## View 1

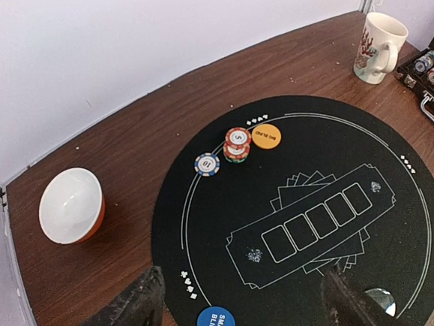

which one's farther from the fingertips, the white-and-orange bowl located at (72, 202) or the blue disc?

The white-and-orange bowl

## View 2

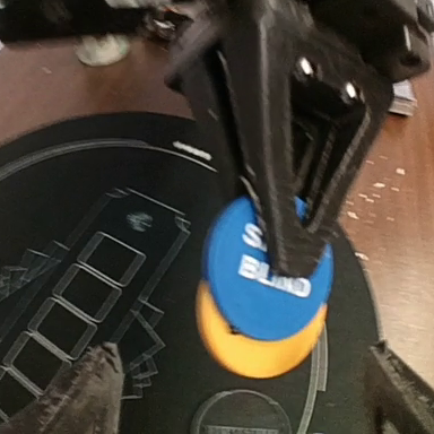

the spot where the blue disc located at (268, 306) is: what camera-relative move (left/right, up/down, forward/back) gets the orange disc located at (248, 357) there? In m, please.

0.006 metres right / 0.016 metres up / 0.003 metres forward

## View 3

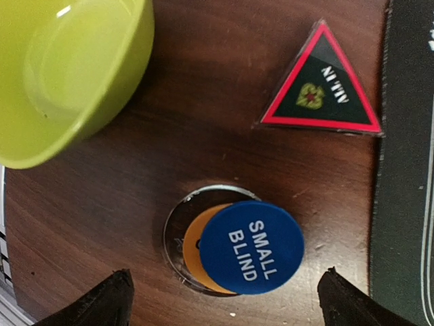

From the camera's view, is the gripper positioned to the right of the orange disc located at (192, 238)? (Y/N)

Y

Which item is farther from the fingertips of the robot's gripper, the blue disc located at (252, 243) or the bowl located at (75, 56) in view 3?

The bowl

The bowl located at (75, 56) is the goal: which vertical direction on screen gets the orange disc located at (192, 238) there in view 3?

Up

